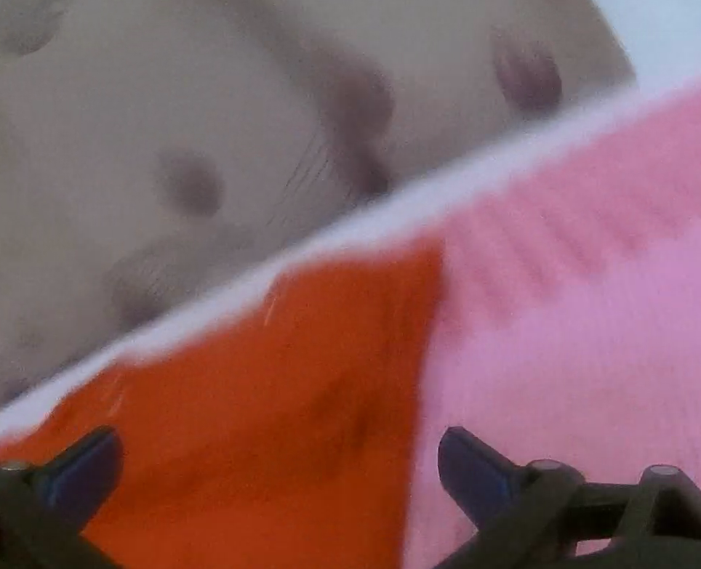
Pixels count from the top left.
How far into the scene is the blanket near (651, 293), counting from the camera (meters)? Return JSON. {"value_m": 0.205}
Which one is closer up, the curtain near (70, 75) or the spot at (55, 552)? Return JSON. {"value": "spot at (55, 552)"}
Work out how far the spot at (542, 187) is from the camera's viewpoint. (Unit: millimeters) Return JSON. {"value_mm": 327}
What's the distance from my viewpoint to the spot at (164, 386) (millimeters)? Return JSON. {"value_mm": 362}
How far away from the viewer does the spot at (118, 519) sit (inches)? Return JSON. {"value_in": 10.5}
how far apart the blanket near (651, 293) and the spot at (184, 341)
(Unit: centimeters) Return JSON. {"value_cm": 34.5}
